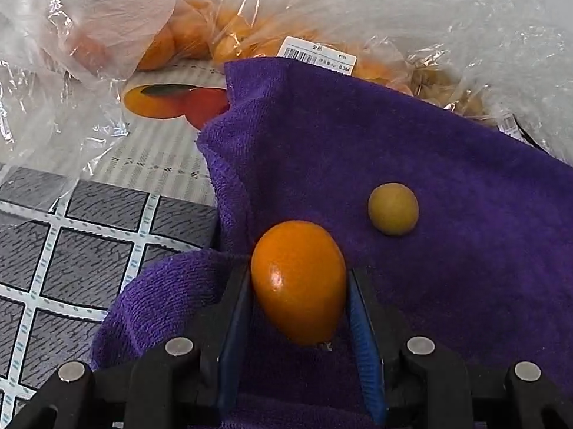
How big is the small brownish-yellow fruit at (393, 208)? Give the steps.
True size ≈ 2.6 cm
Opposite edges: (393, 183), (393, 235)
Size in the image = 235 - 183 = 52 px
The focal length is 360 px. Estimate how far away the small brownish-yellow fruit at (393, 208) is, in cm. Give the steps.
Depth = focal length · true size / size in the image = 360 · 2.6 / 52 = 18.0 cm
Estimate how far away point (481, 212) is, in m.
0.221
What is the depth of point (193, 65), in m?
0.274
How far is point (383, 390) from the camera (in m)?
0.066
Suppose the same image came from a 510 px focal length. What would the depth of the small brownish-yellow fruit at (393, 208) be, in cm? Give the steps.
Depth = focal length · true size / size in the image = 510 · 2.6 / 52 = 25.5 cm
